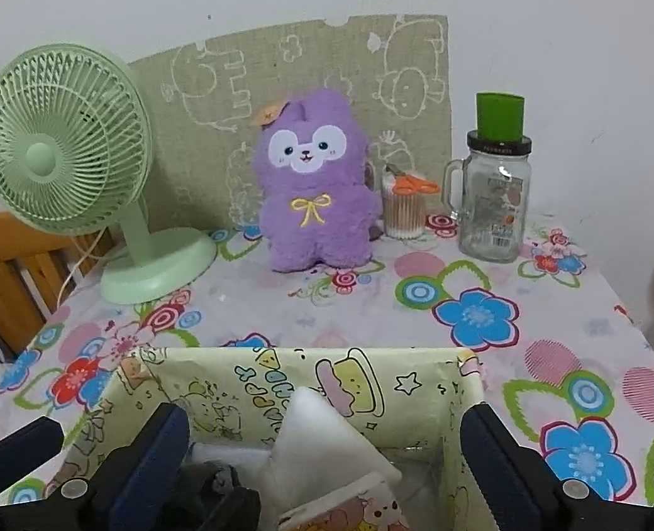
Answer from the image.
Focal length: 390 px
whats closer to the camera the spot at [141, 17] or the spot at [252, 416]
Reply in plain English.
The spot at [252, 416] is closer.

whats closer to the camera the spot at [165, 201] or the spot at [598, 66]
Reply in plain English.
The spot at [598, 66] is closer.

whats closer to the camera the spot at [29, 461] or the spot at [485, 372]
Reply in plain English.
The spot at [29, 461] is closer.

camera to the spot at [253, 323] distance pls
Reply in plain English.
I'd estimate 0.370 m.

